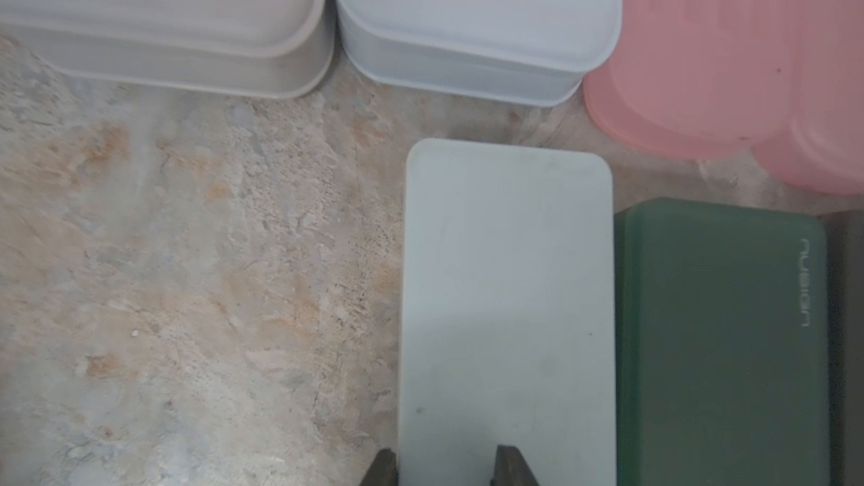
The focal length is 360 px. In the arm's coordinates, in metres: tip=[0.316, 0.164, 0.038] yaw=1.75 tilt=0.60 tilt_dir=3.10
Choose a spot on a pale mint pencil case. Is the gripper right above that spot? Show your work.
Pale mint pencil case: pixel (508, 281)
Where the gripper would land: (450, 460)
Gap right in the picture ≈ 0.015 m
Gap up in the picture ≈ 0.044 m
Picture right, in the arm's axes = (cos(yaw), sin(yaw)) = (cos(1.75), sin(1.75)) = (-0.178, 0.984)
Picture up, in the arm's axes = (-sin(yaw), cos(yaw)) = (-0.984, -0.178)
Move = gap right * picture right + gap up * picture up = 0.015 * (-0.178, 0.984) + 0.044 * (-0.984, -0.178) = (-0.046, 0.007) m
New position = tip + move = (0.316, 0.164) + (-0.046, 0.007) = (0.270, 0.171) m
Length of the move = sqrt((-0.046)^2 + 0.007^2) = 0.047 m
Lined up (within 0.02 m)? 0.047 >= 0.02, so no
